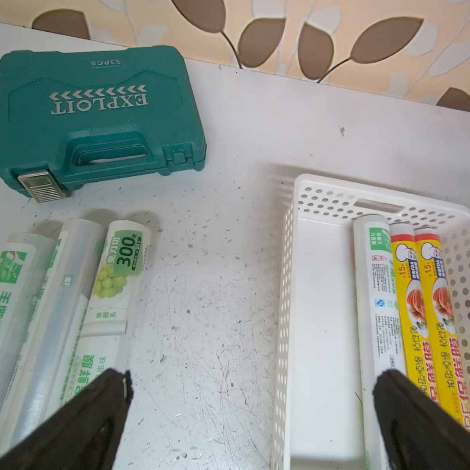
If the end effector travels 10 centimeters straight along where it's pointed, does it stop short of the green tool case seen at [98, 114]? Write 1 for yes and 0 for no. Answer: 1
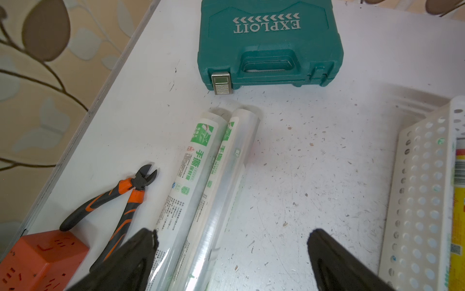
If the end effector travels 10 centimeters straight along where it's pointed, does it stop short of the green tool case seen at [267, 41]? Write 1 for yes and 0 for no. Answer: 1
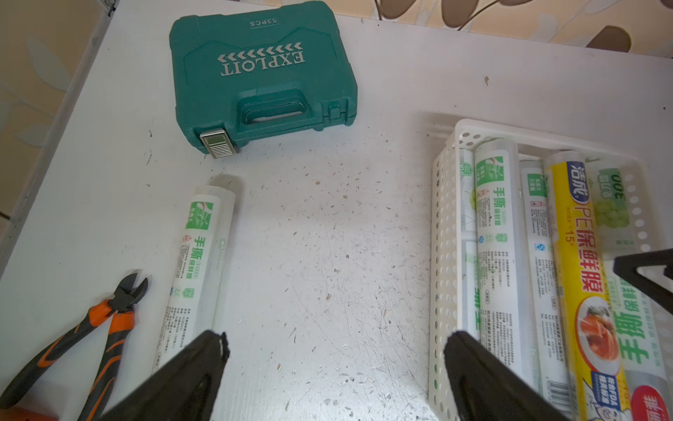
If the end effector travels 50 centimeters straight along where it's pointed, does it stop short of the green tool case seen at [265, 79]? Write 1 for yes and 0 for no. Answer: 0
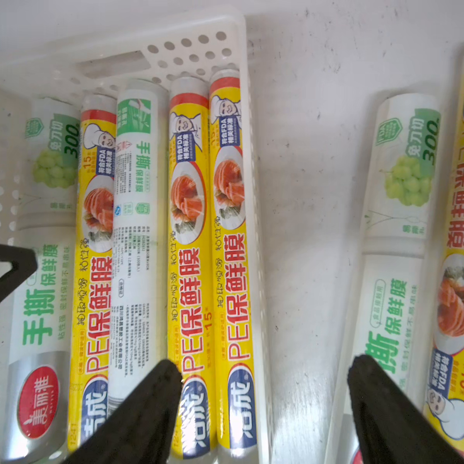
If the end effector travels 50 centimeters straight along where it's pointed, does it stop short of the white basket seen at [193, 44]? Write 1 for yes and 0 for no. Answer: 0
